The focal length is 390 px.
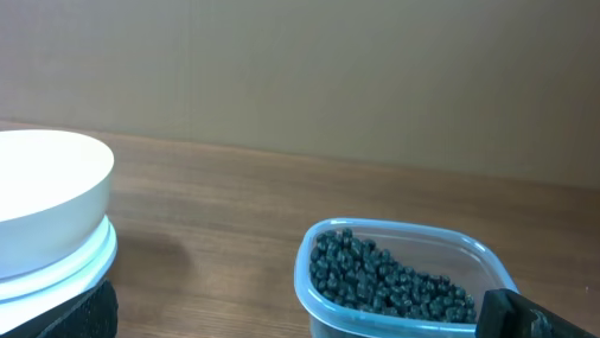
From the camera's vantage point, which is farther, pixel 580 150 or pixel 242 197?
pixel 580 150

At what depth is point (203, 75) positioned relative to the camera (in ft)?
1.966

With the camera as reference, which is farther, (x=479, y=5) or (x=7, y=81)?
(x=7, y=81)

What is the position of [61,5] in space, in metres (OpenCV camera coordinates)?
(-0.358, -0.245, 0.572)

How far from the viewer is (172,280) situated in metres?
0.357

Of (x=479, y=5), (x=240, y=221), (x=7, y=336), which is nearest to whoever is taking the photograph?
(x=7, y=336)

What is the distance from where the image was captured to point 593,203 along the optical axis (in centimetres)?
57.6

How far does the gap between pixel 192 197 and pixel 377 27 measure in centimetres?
34.9

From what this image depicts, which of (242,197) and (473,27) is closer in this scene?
(242,197)

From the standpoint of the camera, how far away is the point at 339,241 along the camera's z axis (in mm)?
317

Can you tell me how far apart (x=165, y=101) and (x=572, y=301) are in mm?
598

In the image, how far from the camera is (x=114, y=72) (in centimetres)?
60.9

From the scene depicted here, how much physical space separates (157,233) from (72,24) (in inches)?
15.14

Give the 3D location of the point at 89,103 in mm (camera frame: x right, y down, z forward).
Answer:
(-347, -108, 634)

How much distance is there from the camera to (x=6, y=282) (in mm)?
281

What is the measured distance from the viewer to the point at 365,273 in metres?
0.299

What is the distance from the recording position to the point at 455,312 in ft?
1.006

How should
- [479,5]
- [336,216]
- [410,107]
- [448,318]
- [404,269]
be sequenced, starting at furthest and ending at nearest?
[410,107] → [479,5] → [336,216] → [404,269] → [448,318]

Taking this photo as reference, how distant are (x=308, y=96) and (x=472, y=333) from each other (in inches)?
17.03

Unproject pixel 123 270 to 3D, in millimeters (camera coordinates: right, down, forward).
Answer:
(-165, 96, 361)

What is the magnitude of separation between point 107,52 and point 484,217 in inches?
23.80

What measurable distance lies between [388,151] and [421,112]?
0.081 m

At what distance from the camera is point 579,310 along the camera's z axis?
36.8 centimetres
